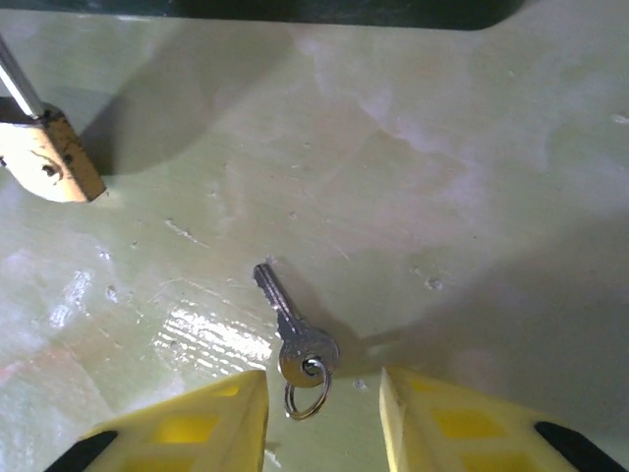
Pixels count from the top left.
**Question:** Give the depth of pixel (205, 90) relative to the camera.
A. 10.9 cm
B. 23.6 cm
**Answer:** A

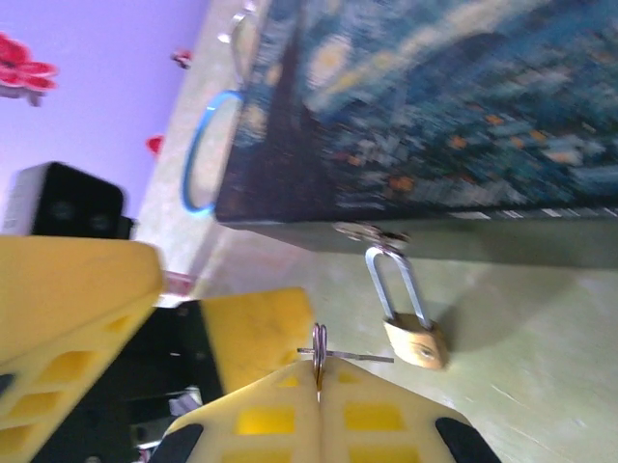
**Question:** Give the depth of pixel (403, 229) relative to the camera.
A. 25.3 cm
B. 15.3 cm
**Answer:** B

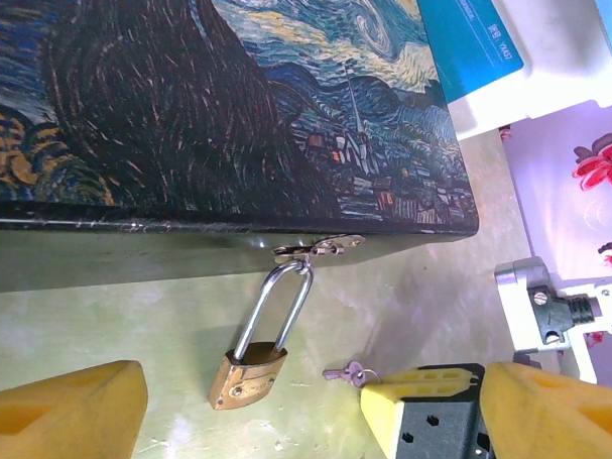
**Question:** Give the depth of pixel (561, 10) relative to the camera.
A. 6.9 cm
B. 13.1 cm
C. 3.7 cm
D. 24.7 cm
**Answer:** D

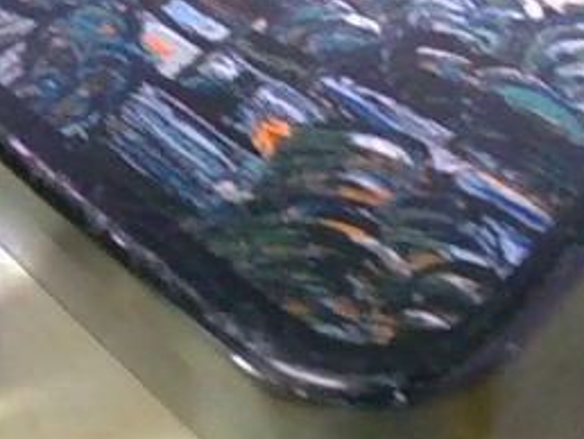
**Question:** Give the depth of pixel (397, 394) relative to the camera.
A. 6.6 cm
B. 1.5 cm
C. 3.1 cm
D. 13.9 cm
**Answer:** A

